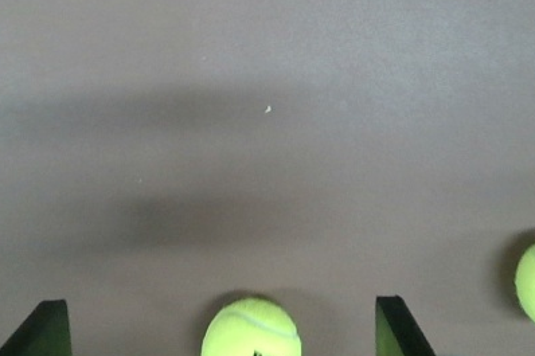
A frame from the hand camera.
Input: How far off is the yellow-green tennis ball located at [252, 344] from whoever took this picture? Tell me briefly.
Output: Maybe 0.326 metres.
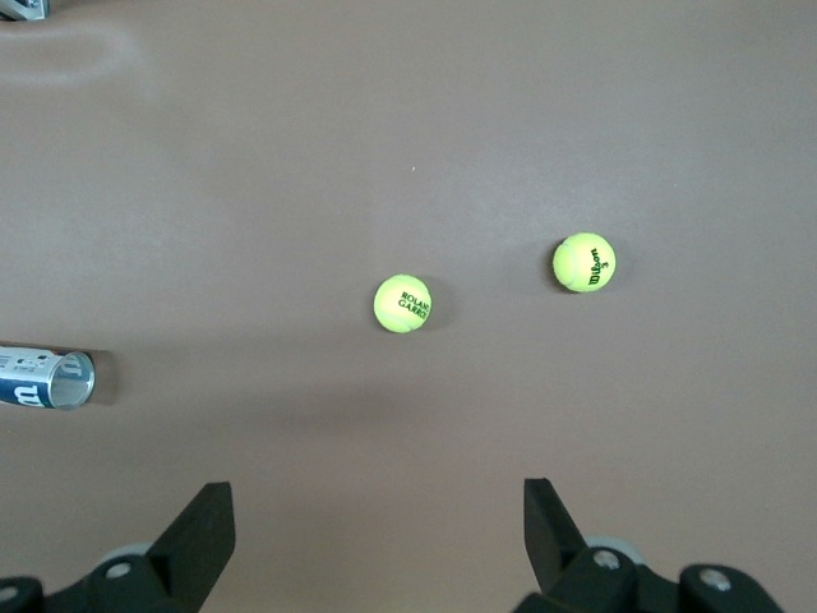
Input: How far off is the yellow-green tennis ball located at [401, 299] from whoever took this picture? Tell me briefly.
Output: Maybe 0.563 metres.
